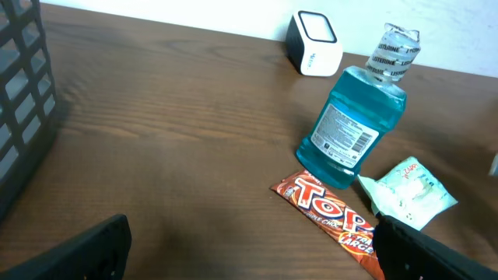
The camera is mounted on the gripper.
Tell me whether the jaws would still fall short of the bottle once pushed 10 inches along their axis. no
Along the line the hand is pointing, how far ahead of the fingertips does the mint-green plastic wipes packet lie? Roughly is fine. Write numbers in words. six inches
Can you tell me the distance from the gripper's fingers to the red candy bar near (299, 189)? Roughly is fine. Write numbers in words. seven inches
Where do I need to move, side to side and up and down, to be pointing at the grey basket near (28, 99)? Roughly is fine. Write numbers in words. left seven inches, up one inch
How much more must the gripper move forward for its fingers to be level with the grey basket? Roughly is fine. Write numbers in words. five inches
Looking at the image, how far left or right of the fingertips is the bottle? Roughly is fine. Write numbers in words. right four inches
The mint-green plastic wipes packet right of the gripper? yes
